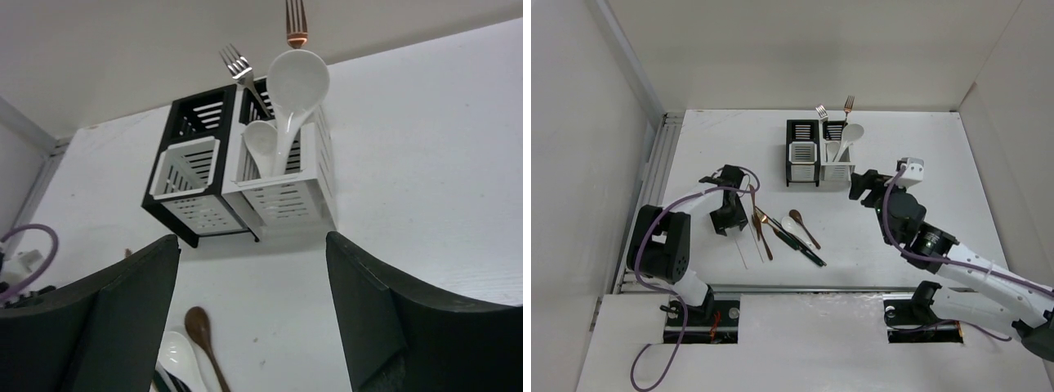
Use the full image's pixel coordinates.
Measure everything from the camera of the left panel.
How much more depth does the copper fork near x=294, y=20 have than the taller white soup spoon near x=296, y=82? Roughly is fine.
6 centimeters
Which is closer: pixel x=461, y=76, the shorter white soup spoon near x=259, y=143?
the shorter white soup spoon near x=259, y=143
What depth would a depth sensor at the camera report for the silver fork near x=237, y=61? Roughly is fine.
43 centimeters
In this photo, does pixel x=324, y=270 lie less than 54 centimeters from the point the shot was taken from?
yes
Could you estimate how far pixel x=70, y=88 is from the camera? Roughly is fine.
70 centimeters
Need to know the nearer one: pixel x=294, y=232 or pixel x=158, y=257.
pixel x=158, y=257
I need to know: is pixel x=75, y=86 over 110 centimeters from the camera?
no
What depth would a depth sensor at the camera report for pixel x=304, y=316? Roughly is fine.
38 centimeters
